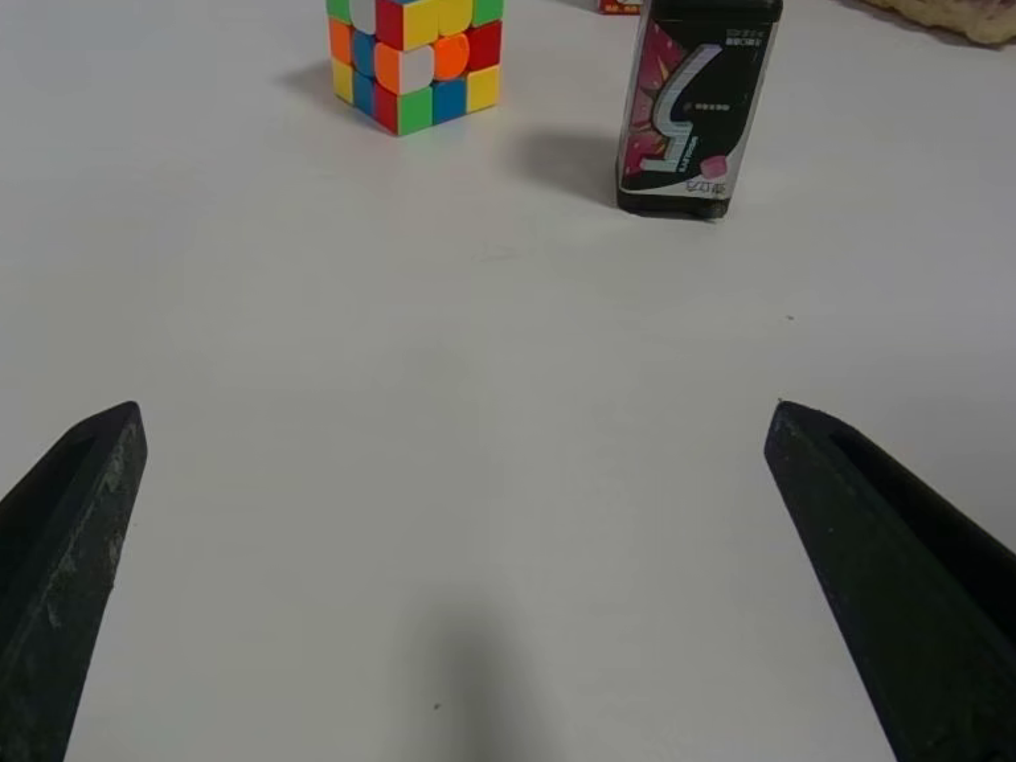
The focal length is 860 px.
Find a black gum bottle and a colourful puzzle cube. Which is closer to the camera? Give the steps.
Black gum bottle: at (697, 98), depth ~ 28.1 cm
Colourful puzzle cube: at (416, 46), depth ~ 34.2 cm
Depths: 28.1 < 34.2
Closer to the camera: black gum bottle
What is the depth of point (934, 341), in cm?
26.3
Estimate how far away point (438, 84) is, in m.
0.360
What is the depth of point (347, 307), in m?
0.284
